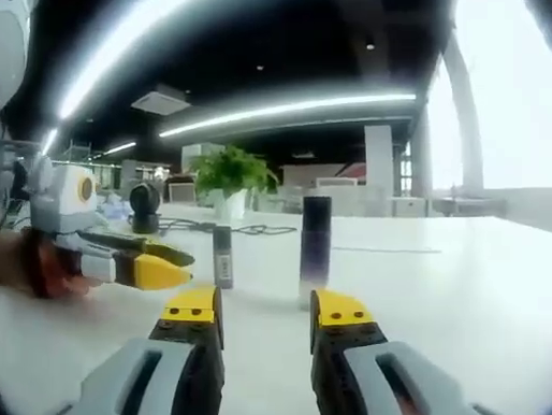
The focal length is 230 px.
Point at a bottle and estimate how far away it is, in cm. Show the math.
Location: (315, 235)
Opposite edges: (301, 250), (330, 251)
Size in pixels = √((330 − 301)² + (251 − 250)²) = 29 px
Physical size ≈ 3.0 cm
Depth = focal length × physical size ÷ size in pixels = 230 × 3.0 ÷ 29 = 23.8 cm
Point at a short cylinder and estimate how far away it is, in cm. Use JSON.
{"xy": [223, 256], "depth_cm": 26.4}
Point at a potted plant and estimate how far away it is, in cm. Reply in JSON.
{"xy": [232, 174], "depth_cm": 89.2}
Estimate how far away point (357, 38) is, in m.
2.244
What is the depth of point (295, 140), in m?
5.088
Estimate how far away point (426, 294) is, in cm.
21.0
